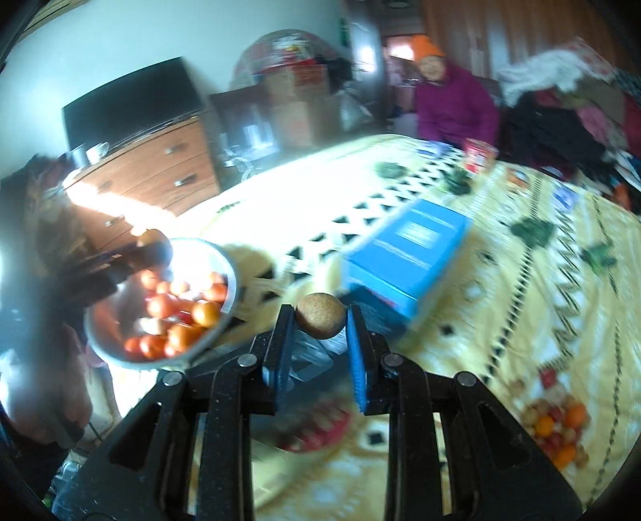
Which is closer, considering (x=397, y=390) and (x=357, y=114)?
(x=397, y=390)

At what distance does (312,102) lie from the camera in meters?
1.406

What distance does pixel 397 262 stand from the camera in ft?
0.742

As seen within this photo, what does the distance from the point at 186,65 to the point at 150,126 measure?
0.570m

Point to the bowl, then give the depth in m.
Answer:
(192,241), 0.422 m

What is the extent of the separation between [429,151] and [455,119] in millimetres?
477

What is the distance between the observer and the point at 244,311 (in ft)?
1.213

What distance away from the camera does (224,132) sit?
1.409m

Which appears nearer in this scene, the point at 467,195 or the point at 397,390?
the point at 397,390

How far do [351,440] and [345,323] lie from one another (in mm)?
200

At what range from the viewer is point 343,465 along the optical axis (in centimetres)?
18.7

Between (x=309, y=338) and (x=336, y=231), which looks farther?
(x=336, y=231)

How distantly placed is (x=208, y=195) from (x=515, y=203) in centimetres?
137.3

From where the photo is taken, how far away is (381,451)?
0.649 ft

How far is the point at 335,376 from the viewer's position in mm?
165

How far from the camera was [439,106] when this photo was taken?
3.368 feet

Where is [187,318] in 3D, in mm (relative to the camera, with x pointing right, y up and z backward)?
(-177, -88, -297)

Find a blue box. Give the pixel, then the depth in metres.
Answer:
(404, 257), 0.230 metres

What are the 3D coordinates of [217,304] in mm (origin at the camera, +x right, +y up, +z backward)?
(-132, -66, -306)

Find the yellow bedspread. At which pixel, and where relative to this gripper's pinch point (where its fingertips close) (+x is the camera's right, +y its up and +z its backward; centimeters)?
(520, 321), offset (32.5, -7.0, -15.3)

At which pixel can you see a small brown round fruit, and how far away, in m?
(320,317), 0.113 m
